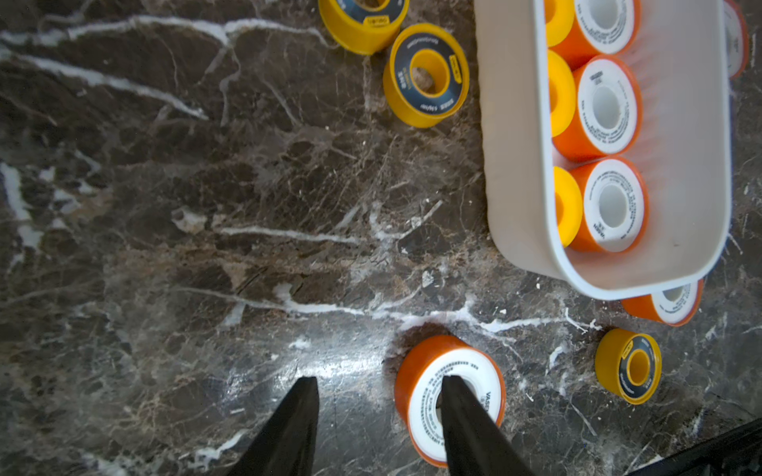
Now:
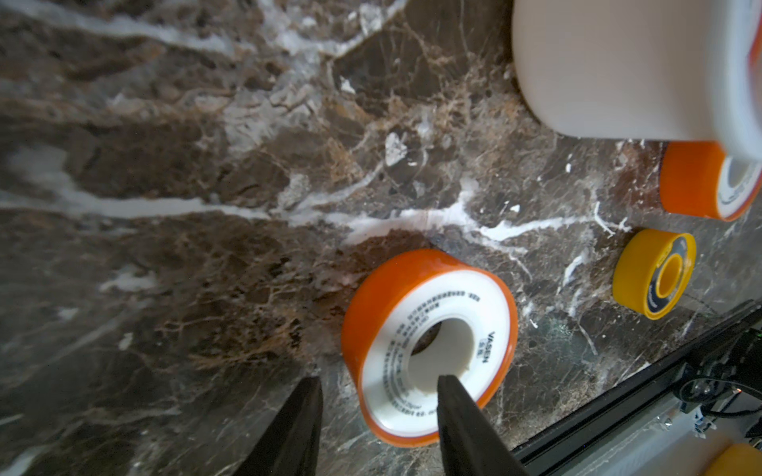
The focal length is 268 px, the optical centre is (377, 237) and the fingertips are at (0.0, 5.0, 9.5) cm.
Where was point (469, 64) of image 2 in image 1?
[466, 235]
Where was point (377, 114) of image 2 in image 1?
[418, 262]
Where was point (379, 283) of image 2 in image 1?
[417, 353]
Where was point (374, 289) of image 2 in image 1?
[414, 357]
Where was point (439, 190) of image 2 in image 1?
[452, 300]
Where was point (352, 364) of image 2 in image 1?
[403, 402]
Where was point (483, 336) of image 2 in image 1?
[483, 394]
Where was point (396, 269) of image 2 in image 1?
[427, 345]
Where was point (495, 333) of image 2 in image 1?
[491, 393]
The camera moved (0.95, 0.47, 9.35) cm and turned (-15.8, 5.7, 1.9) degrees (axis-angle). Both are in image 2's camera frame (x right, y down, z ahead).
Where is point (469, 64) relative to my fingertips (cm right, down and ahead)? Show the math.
In image 1: (466, 235)
Lens distortion: small, but non-square pixels can throw off triangulation
Depth ≈ 10.4 cm
Right of the camera ≈ 3.6 cm
Down from the camera ≈ -6.3 cm
From the fingertips = (right, down, depth) - fingertips = (3.6, -6.3, 10.4) - (0.0, 5.0, 9.5) = (3.6, -11.3, 0.9) cm
Between the fingers? no
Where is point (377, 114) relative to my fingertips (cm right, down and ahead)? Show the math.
In image 1: (418, 262)
Lens distortion: small, but non-square pixels can throw off triangulation
Depth ≈ 9.5 cm
Right of the camera ≈ 0.0 cm
Down from the camera ≈ -4.1 cm
From the fingertips = (right, down, depth) - fingertips = (0.0, -4.1, 9.5) - (0.0, 5.0, 9.5) = (0.0, -9.1, 0.0) cm
Between the fingers? no
